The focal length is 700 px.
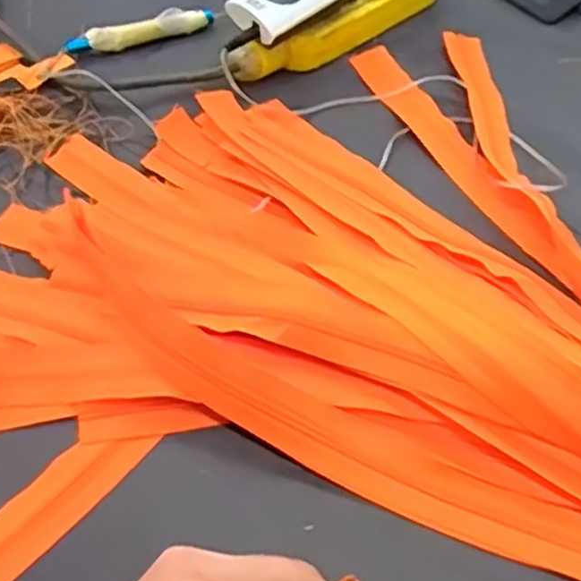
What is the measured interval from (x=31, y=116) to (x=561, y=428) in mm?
420

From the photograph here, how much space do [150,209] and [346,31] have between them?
9.17 inches

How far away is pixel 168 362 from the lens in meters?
0.388

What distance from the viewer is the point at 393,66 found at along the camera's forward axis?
1.881 feet

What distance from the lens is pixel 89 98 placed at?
0.543m

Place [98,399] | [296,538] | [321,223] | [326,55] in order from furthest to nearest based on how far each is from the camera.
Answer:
1. [326,55]
2. [321,223]
3. [98,399]
4. [296,538]

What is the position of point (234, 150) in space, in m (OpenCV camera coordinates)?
(-0.040, -0.100, 0.510)

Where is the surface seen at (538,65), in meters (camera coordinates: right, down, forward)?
(0.207, -0.186, 0.582)

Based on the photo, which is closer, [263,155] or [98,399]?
[98,399]

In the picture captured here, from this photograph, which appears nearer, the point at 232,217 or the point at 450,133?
the point at 232,217

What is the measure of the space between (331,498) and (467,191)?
239 mm

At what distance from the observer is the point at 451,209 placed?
1.573 ft

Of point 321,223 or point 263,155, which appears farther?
point 263,155

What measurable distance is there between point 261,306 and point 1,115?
265 millimetres

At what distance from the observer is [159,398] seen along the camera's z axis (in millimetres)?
385

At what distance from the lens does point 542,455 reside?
36.0 cm

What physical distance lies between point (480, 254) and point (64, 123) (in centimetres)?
31.6

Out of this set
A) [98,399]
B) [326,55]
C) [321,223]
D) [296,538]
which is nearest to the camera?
[296,538]

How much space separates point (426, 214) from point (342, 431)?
0.577 ft

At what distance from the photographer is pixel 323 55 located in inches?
22.52

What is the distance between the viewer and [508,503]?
0.360 metres

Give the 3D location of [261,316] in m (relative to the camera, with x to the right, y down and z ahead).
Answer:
(-0.016, 0.015, 0.391)

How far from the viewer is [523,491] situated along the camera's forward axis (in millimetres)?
359
